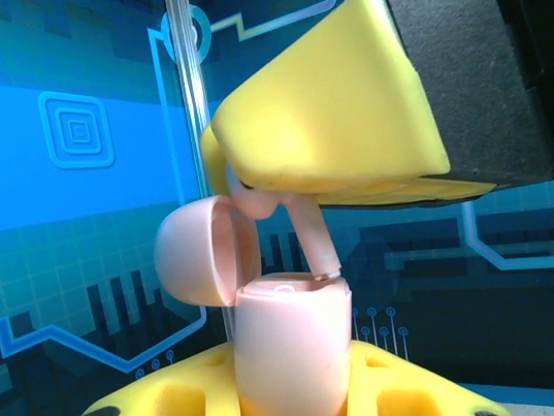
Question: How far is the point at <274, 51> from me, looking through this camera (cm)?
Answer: About 77.8 cm.

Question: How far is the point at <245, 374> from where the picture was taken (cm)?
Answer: About 6.4 cm.

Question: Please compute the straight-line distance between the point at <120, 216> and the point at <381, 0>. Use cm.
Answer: About 68.1 cm.

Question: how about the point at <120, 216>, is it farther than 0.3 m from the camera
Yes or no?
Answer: Yes.

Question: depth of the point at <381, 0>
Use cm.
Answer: About 6.6 cm.

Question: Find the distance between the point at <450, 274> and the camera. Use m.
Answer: About 0.688 m.

